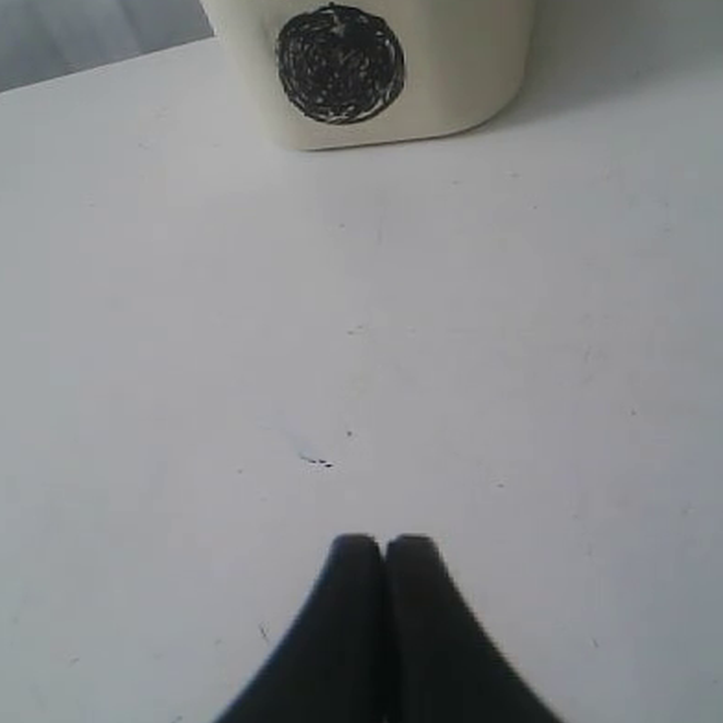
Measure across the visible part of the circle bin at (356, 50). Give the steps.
Physical size: about 15.3 cm
Edge pixels: (231, 53), (526, 53)
Size in pixels = 526 - 231 = 295 px
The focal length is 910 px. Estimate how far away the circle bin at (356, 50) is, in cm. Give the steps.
Distance = focal length * physical size / size in pixels = 910 * 15.3 / 295 = 47.2 cm
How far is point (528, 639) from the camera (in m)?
0.26
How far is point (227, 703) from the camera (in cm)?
26.3
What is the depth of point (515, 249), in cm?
39.8
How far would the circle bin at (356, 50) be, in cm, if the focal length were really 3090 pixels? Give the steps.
Distance = focal length * physical size / size in pixels = 3090 * 15.3 / 295 = 160.3 cm
